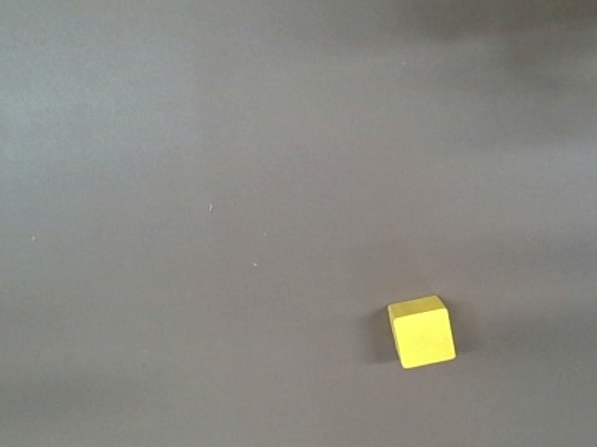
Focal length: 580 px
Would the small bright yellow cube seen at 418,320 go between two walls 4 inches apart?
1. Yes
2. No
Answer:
1.
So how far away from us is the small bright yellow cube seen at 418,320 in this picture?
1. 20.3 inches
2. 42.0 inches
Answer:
1.
